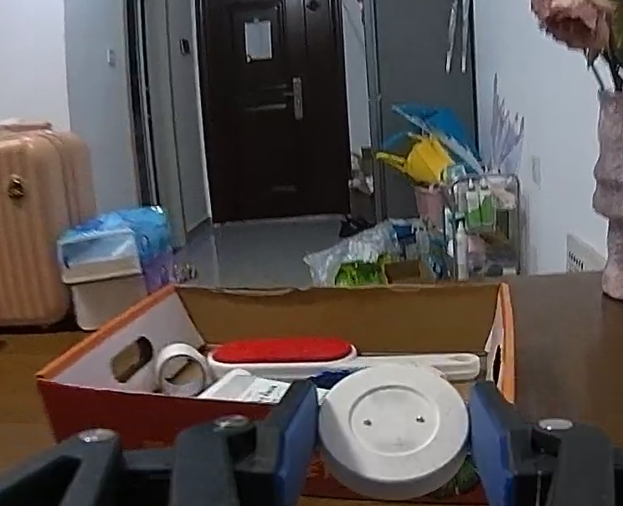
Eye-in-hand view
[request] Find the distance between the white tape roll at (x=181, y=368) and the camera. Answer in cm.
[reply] 52.4cm
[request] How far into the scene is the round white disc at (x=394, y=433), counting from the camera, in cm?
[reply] 13.7cm
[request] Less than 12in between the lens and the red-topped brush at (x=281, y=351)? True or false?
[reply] false
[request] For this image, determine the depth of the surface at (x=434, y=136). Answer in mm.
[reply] 2643mm
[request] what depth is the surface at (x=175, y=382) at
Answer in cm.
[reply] 52.3cm
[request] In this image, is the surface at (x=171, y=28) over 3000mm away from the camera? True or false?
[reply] true
